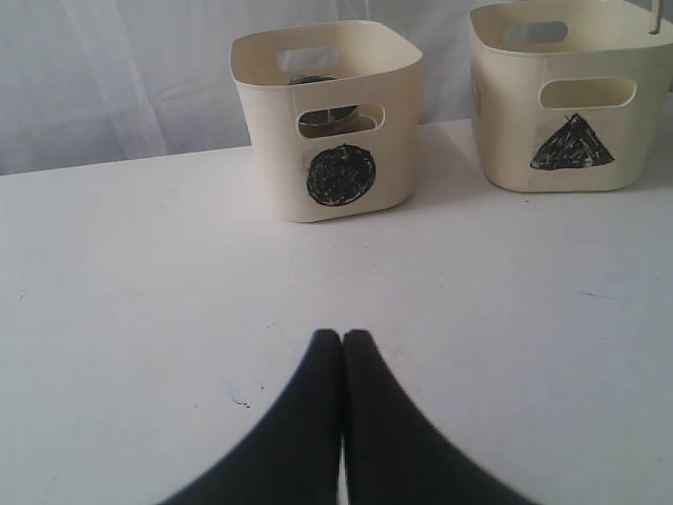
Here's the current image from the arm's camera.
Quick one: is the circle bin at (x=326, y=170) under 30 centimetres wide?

Yes

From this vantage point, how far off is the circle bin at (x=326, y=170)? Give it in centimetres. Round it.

49

